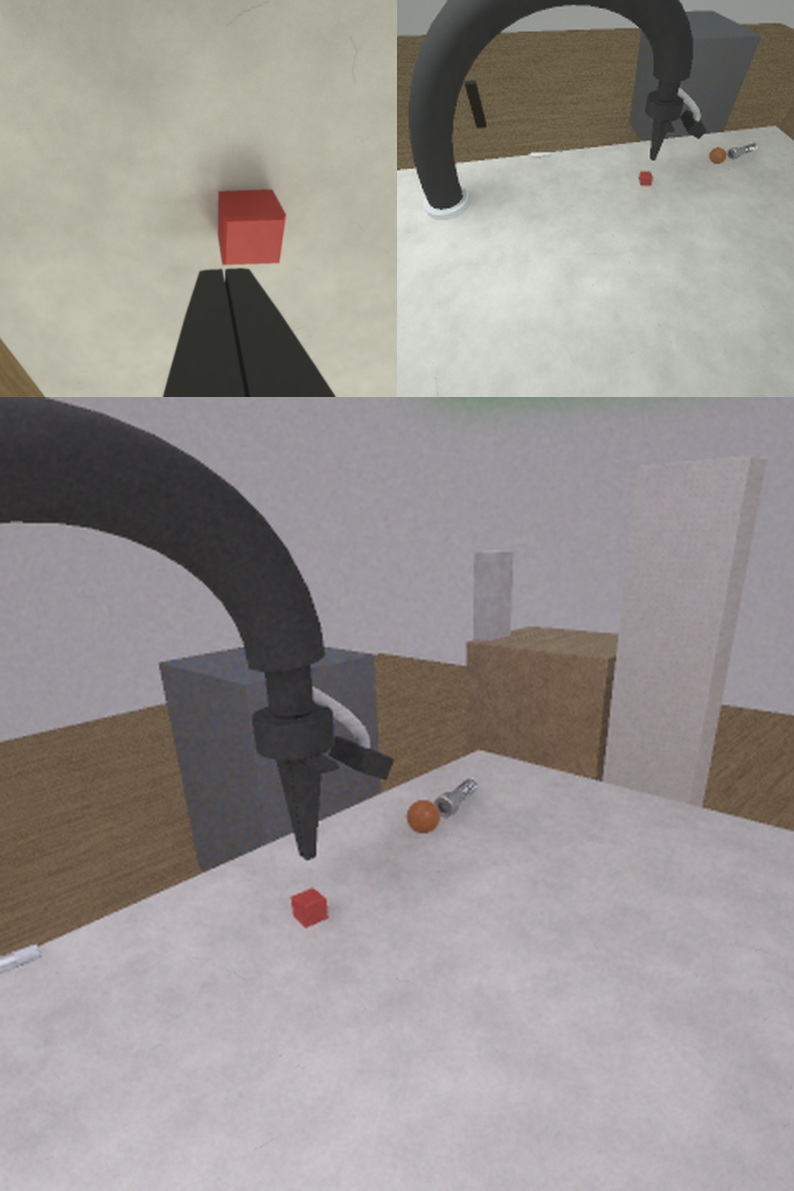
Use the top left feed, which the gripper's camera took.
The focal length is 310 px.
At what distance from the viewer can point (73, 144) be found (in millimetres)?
136

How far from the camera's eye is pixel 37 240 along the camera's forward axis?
160 mm

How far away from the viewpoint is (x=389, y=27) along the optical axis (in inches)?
4.65

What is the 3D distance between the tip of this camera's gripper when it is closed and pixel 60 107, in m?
0.10

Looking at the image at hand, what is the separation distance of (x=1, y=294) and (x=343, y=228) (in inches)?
7.78

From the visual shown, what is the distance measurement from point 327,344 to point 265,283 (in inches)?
2.92

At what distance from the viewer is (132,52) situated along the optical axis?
0.389ft

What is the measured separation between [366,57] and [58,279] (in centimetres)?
18.6

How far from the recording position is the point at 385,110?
0.438 ft

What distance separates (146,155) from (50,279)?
0.316 ft

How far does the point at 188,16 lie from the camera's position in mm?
114

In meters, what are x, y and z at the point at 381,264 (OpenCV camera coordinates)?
(0.103, 0.037, 0.176)

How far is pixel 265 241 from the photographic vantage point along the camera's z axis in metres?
0.13

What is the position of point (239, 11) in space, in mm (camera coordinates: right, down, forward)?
(15, -69, 114)

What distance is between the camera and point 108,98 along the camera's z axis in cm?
12.7

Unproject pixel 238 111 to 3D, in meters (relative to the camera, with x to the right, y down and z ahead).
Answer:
(0.017, -0.037, 0.131)

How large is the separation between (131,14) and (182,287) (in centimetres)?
13.8

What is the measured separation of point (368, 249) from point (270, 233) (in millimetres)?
75

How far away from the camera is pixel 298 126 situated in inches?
5.34
